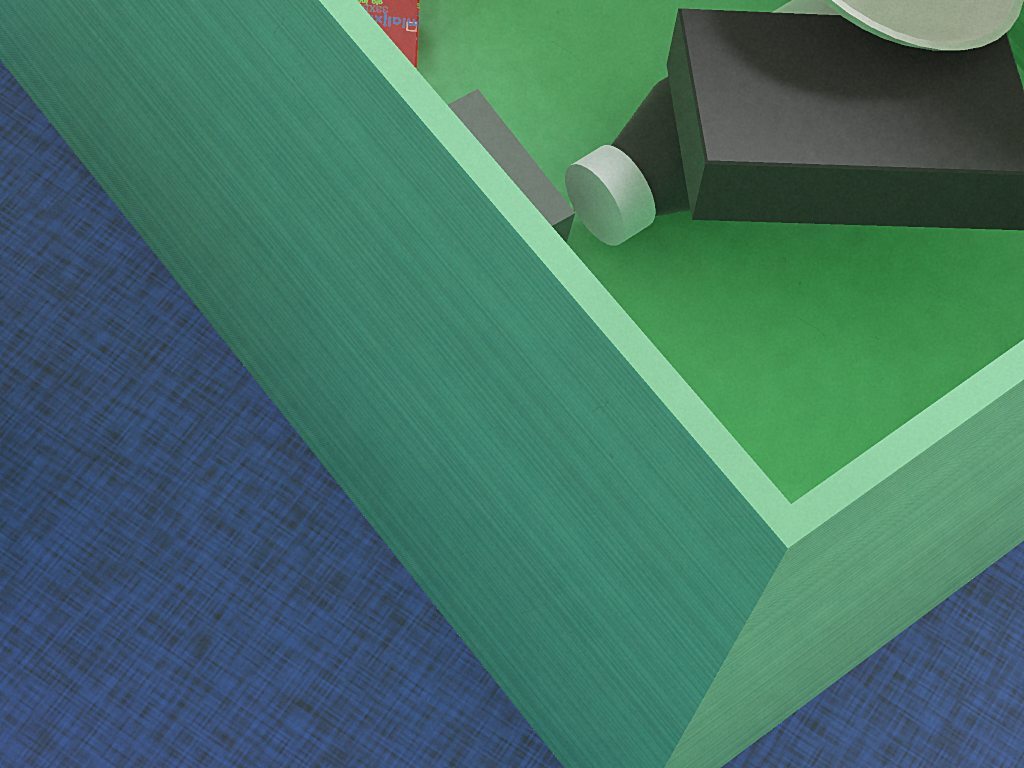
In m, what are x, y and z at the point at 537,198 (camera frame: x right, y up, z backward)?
(0.008, 0.057, -0.795)

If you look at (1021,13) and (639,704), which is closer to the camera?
(639,704)

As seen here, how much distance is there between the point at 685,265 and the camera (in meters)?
0.85

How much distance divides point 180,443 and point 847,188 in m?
0.22

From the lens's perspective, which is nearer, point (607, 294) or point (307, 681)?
point (607, 294)

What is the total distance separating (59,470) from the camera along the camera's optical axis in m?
0.79

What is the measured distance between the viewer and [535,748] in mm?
773

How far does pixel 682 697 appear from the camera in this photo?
66.5 centimetres

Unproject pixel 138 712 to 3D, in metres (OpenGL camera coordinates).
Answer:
(-0.111, -0.097, -0.762)

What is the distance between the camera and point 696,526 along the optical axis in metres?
0.60

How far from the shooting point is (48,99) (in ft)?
2.75

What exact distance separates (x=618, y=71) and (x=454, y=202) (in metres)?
0.28

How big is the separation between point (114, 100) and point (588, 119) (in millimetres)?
172

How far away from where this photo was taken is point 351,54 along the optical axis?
0.62m

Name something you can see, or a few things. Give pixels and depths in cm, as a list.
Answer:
- box (843, 124): 78.6 cm

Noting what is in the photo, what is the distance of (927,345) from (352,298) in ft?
0.76

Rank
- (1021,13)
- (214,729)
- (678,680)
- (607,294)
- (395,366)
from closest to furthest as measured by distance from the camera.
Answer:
1. (607,294)
2. (678,680)
3. (395,366)
4. (214,729)
5. (1021,13)

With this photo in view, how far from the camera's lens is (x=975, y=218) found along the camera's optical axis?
0.79 meters
